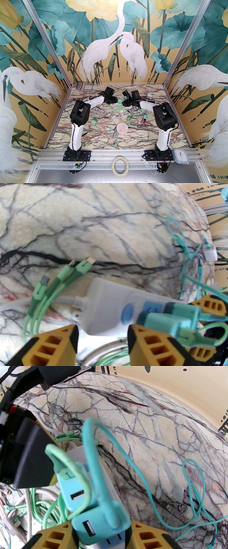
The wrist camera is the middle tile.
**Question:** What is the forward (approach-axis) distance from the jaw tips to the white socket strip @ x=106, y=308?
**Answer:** 9 mm.

